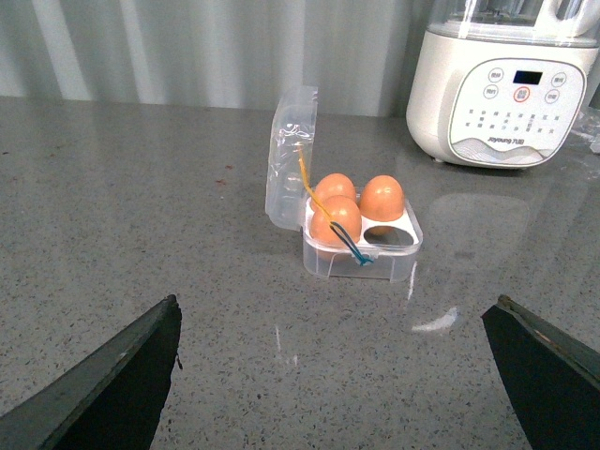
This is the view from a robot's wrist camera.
How far ahead of the fingertips is the box located at (x=361, y=252), measured along the gripper's pointing direction? Roughly 7 inches.
The box located at (x=361, y=252), left of the hand or right of it? Right.
